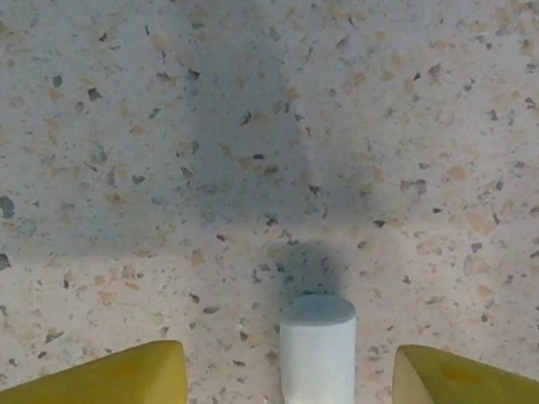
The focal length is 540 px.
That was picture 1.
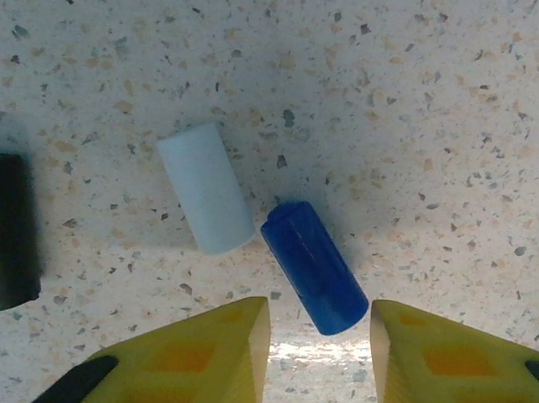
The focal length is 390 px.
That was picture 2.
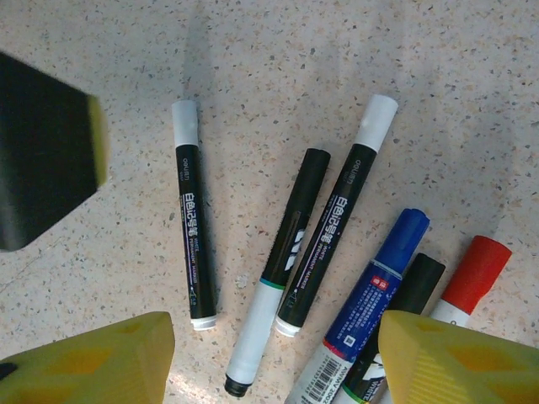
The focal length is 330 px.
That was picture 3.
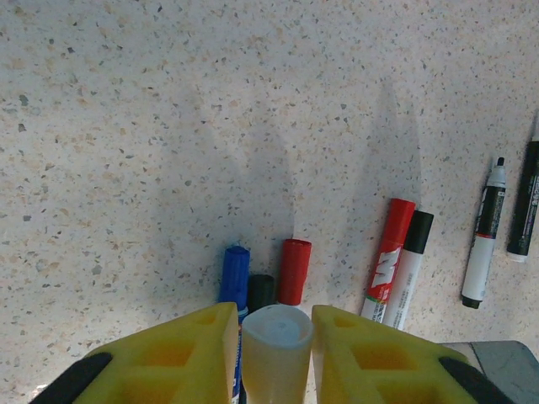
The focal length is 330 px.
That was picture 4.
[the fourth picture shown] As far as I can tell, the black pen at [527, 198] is 0.296 m from the camera.
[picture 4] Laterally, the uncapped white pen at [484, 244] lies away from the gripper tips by 0.181 m right.
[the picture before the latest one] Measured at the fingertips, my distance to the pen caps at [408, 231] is 0.106 m.
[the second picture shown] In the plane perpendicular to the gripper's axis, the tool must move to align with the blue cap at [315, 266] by 0.001 m left and 0.007 m up.
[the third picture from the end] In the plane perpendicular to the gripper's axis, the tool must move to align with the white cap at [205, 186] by 0.028 m left and 0.028 m up.
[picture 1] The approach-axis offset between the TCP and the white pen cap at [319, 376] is 0.011 m.
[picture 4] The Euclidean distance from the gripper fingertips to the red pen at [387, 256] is 0.161 m.
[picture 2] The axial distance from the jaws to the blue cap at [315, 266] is 0.011 m.
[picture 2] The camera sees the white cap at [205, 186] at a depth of 0.094 m.
